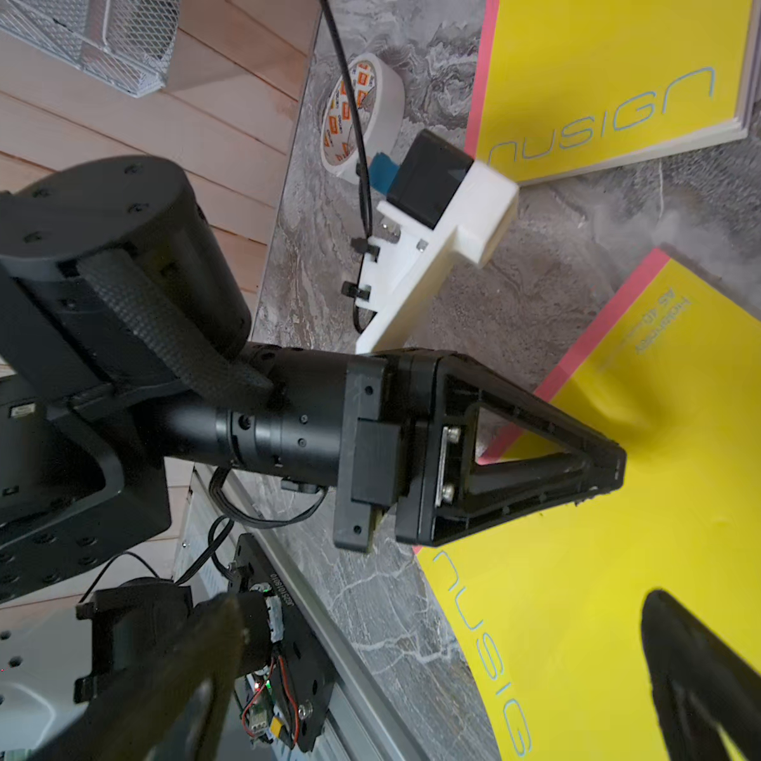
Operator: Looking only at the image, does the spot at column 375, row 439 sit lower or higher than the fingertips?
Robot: Higher.
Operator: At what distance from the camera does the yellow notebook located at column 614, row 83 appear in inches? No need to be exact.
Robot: ~8 inches.
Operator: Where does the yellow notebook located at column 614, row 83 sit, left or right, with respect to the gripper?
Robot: Right.
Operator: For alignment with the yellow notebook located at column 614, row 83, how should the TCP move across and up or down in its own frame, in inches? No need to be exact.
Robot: Right: 3 inches, up: 5 inches.
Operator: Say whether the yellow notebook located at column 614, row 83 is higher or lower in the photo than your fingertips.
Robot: Higher.
